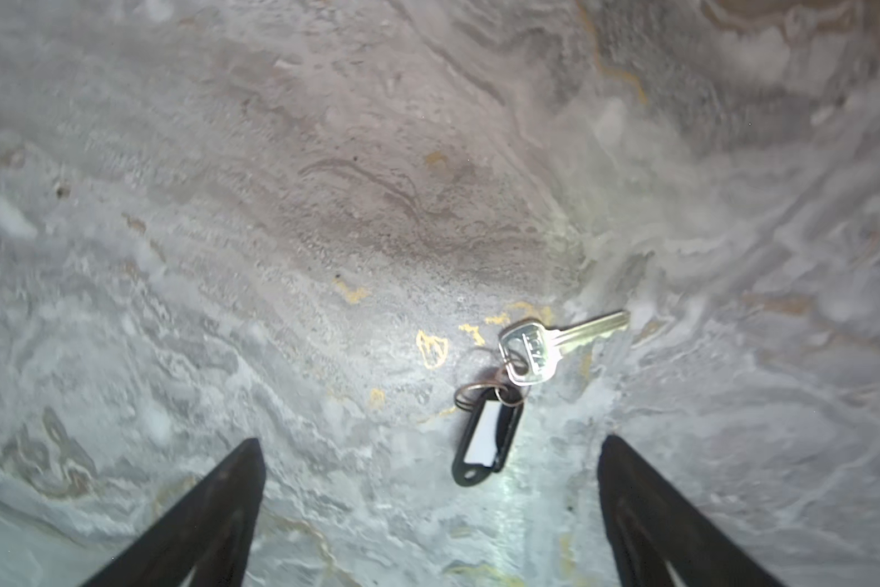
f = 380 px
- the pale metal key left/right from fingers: Right by 5.0 cm.
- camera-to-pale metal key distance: 15.7 cm.
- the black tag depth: 16.4 cm.
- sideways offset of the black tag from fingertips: Right by 2.7 cm.
